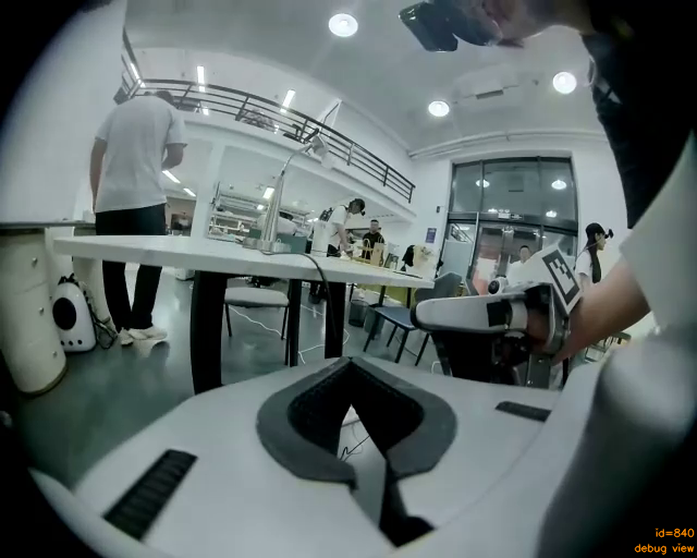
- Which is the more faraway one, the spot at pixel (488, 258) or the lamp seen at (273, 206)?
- When the spot at pixel (488, 258) and the lamp seen at (273, 206) are compared by camera distance, the farther is the spot at pixel (488, 258).
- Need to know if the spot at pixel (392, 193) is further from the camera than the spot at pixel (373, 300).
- yes
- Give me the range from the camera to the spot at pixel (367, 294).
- The spot at pixel (367, 294) is at a depth of 2.69 metres.
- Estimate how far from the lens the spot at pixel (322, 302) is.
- The depth of the spot at pixel (322, 302) is 2.53 metres.
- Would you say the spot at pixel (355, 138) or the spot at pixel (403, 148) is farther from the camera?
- Comparing how far the spot at pixel (355, 138) and the spot at pixel (403, 148) are from the camera, the farther is the spot at pixel (403, 148).
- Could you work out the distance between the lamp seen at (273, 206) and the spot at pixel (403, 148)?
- The real-world distance between the lamp seen at (273, 206) and the spot at pixel (403, 148) is approximately 6.10 metres.
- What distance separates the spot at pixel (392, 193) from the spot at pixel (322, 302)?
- Taking depth into account, the spot at pixel (392, 193) and the spot at pixel (322, 302) are 3.56 metres apart.
